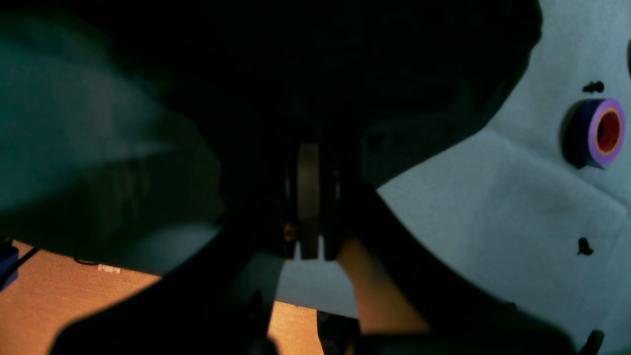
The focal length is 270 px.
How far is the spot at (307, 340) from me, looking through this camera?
Depth: 42.5 inches.
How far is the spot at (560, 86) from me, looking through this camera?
Depth: 8.0 inches.
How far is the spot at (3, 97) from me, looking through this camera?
Depth: 5.0 inches.
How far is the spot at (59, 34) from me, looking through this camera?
Depth: 5.0 inches.
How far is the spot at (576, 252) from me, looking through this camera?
Depth: 9.9 inches.
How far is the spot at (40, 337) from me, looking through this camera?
Depth: 33.8 inches.
